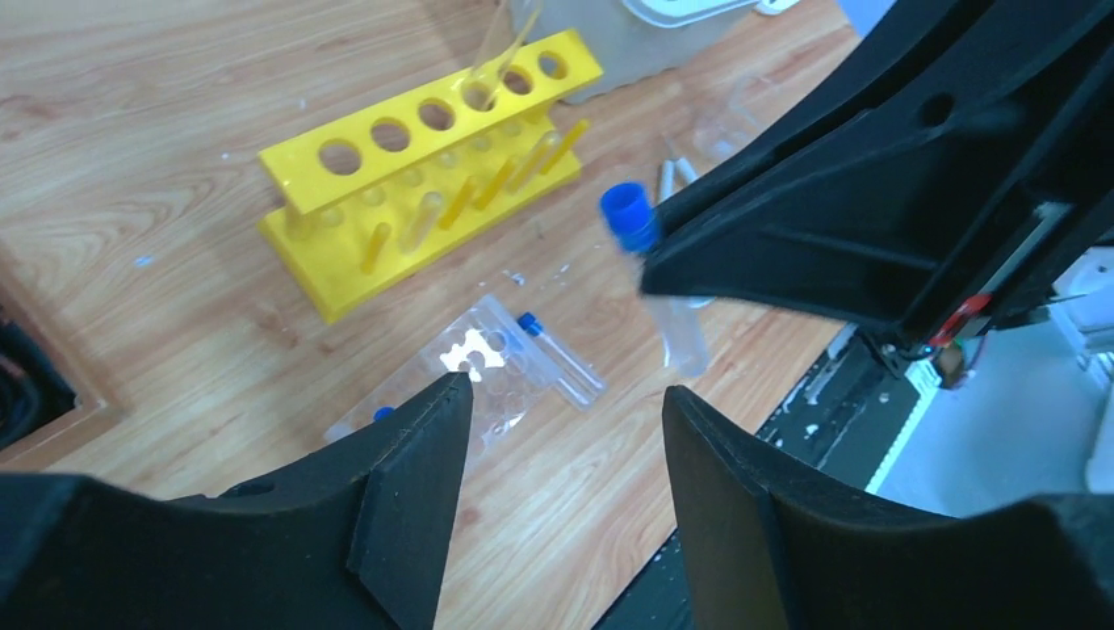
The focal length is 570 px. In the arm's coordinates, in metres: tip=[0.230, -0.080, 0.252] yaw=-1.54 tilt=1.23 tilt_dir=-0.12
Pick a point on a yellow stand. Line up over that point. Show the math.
Yellow stand: at (392, 202)
Where the gripper would land: (411, 458)
Gap right in the image ≈ -0.035 m
Gap up in the image ≈ 0.166 m
Image right, in the arm's axes = (cos(yaw), sin(yaw)) = (cos(-1.54), sin(-1.54)) = (0.031, -1.000)
Image up, in the arm's axes = (-sin(yaw), cos(yaw)) = (1.000, 0.031)
Move = gap right · image right + gap up · image up = -0.035 · (0.031, -1.000) + 0.166 · (1.000, 0.031) = (0.165, 0.040) m
Target = tip + move = (0.230, -0.080) + (0.165, 0.040) = (0.395, -0.040) m
Length of the move = √(0.165² + 0.040²) = 0.170 m
Lined up before moving (within 0.02 m)? 0.170 ≥ 0.02, so no
